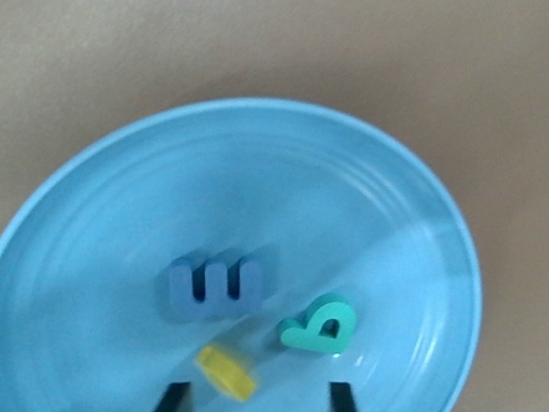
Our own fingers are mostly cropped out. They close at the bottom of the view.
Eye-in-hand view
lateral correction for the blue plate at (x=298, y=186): 14 mm right
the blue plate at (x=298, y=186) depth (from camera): 191 mm
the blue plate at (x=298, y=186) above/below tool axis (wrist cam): 75 mm up
